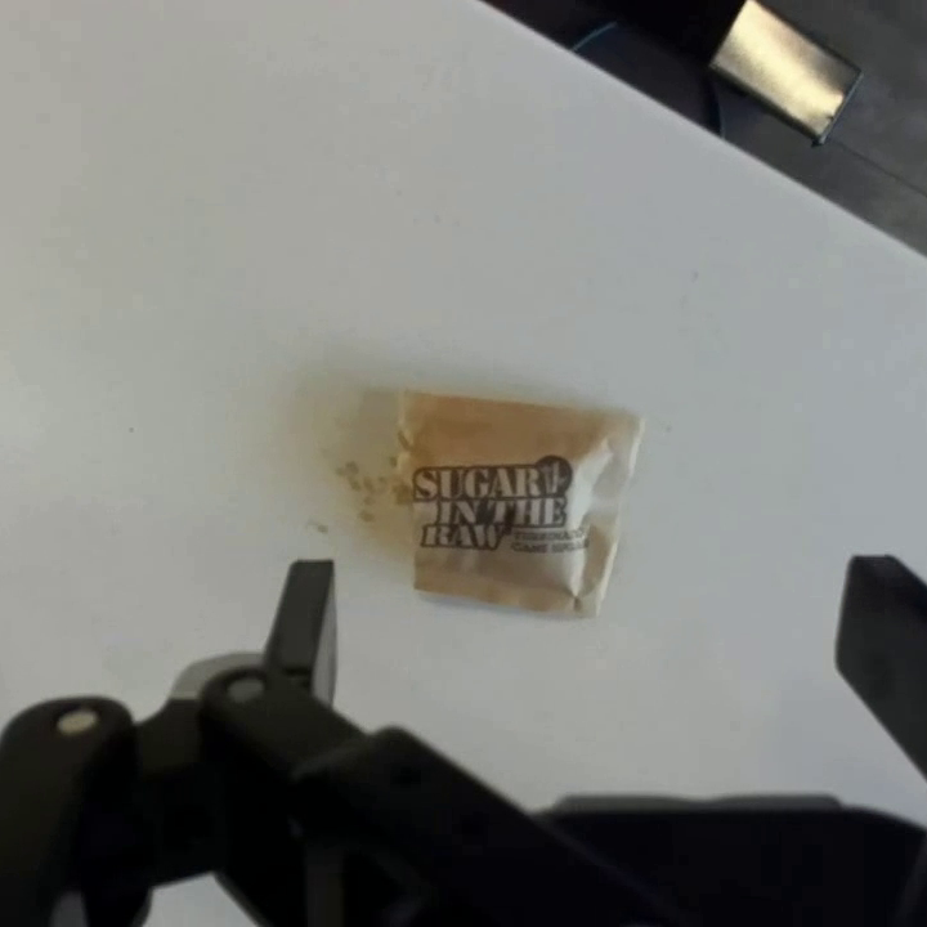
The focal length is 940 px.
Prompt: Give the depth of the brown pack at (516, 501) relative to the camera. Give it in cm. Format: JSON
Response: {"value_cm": 20.9}

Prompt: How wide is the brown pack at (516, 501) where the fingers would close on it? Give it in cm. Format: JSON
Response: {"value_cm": 5.3}

